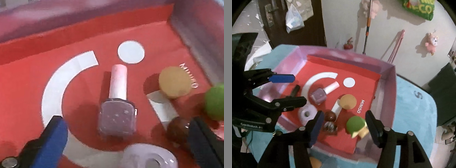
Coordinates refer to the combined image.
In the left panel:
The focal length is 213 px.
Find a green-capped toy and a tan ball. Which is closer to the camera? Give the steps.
Green-capped toy: pixel (221, 101), depth ≈ 20.0 cm
Tan ball: pixel (174, 82), depth ≈ 22.1 cm
Comparison: 20.0 < 22.1
Closer: green-capped toy
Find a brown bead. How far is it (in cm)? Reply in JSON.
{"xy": [178, 129], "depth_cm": 18.7}
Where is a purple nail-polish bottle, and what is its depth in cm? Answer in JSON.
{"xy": [116, 116], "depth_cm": 18.6}
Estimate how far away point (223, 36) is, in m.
0.247
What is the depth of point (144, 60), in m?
0.251
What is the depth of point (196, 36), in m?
0.286
